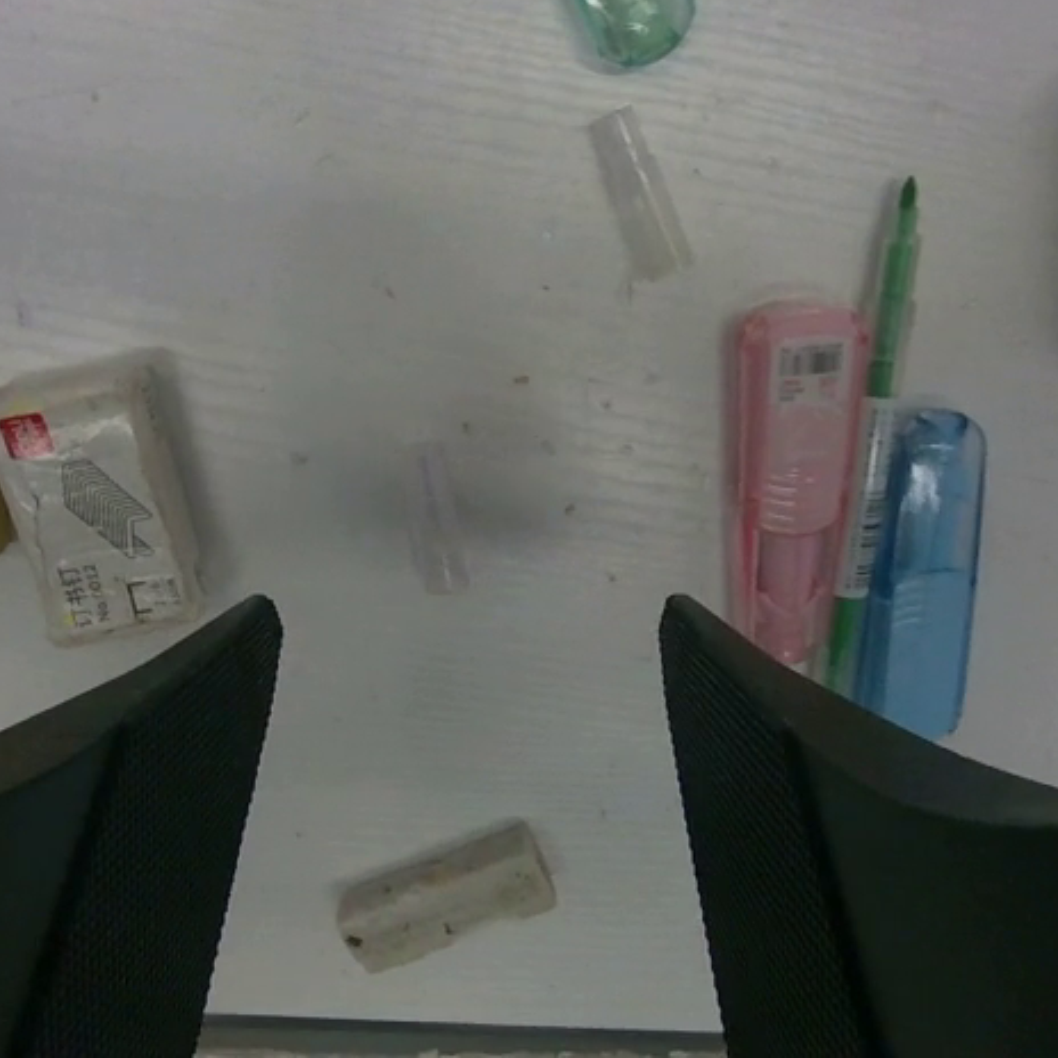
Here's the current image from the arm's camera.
If you subtract the horizontal image position of the grey block at (443, 894) from that of the thin green pen at (881, 397), measured from the left edge, is the result positive?
yes
If the image were flipped so that left becomes right, which side of the wrapped eraser at (94, 493) would the thin green pen at (881, 397) be on, right or left?
left
From the camera's viewpoint, on which side of the wrapped eraser at (94, 493) is the grey block at (443, 894) located: right or left?
right
